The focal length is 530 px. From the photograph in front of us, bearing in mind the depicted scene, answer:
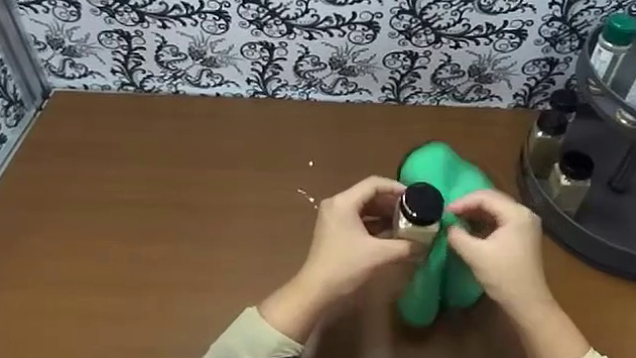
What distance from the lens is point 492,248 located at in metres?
0.504

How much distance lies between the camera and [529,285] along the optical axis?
0.498 m

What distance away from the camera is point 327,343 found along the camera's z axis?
64.9cm

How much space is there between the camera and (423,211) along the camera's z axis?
52.0cm

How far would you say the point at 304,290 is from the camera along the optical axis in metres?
0.517

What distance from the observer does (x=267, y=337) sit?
1.664ft

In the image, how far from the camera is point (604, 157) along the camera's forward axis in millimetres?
775

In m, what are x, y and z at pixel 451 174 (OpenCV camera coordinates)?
(0.150, -0.005, 0.584)

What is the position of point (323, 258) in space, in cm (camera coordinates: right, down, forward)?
(0.7, 7.5, 52.2)

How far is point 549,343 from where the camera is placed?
495 millimetres

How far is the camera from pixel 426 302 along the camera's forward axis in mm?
600

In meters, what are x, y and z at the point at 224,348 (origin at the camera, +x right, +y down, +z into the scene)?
(-0.084, 0.152, 0.513)
